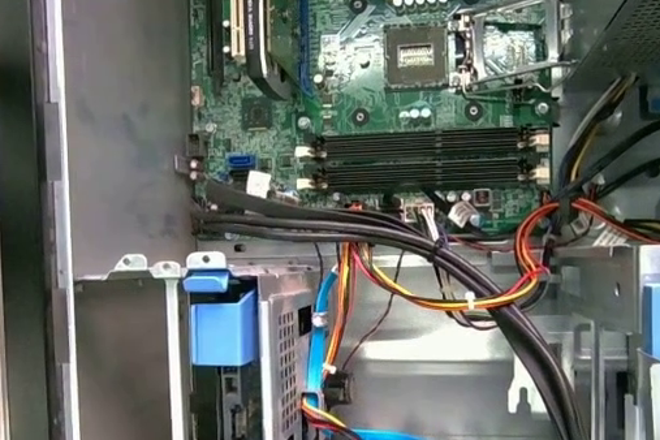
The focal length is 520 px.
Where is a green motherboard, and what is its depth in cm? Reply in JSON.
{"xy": [332, 90], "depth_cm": 34.8}
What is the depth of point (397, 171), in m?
0.337
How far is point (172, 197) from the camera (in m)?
0.341
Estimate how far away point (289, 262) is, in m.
0.364
